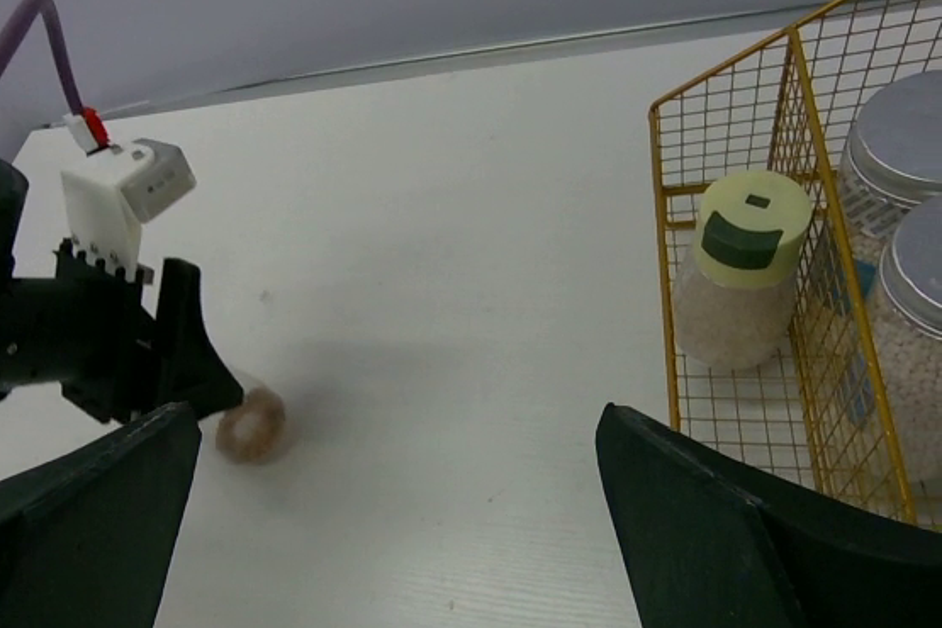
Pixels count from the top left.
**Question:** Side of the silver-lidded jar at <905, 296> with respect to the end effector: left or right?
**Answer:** Right.

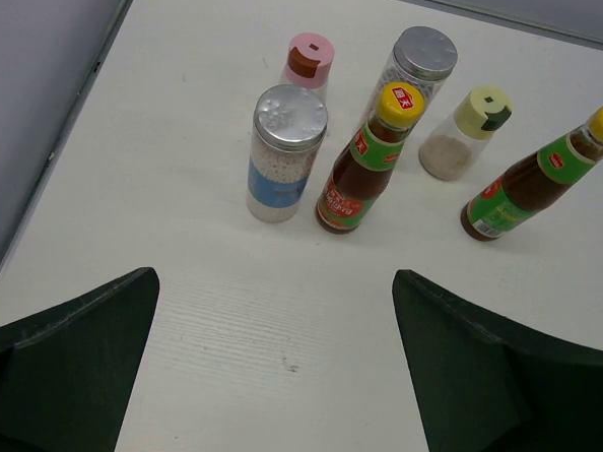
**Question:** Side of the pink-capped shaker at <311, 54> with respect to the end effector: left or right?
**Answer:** Right.

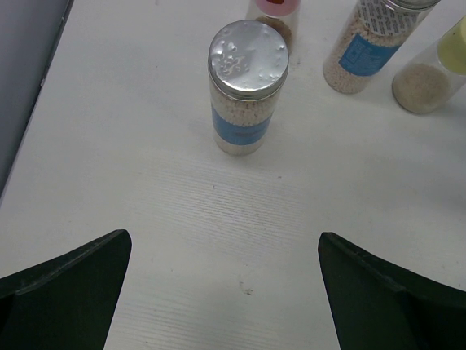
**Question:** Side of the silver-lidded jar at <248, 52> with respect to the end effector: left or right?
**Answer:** Right.

